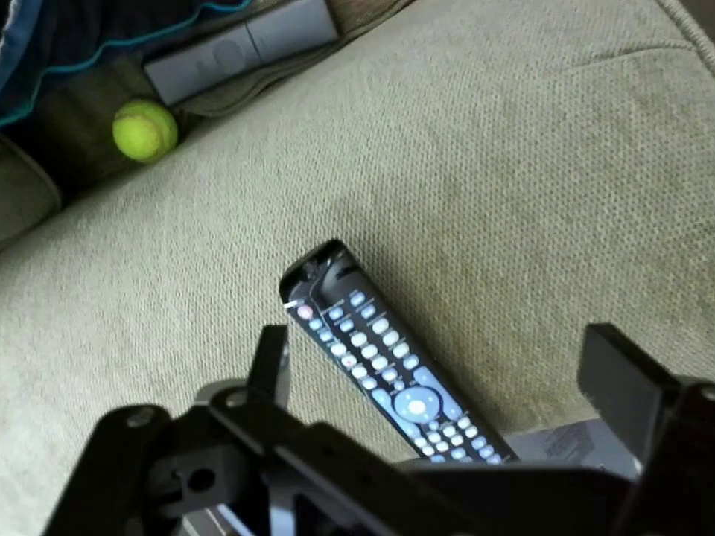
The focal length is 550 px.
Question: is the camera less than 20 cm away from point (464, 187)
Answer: no

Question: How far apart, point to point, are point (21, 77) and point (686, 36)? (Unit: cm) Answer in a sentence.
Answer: A string stretched from point (21, 77) to point (686, 36) would measure 42.3 cm.

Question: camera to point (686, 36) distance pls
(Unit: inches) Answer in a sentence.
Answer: In this image, the depth of point (686, 36) is roughly 12.4 in.

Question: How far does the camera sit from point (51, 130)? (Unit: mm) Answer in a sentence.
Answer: Point (51, 130) lies at roughly 572 mm from the camera.

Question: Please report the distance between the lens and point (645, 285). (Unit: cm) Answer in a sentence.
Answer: The camera sees point (645, 285) at a depth of 29.6 cm.

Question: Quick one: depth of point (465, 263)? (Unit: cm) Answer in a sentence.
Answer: The camera sees point (465, 263) at a depth of 30.7 cm.

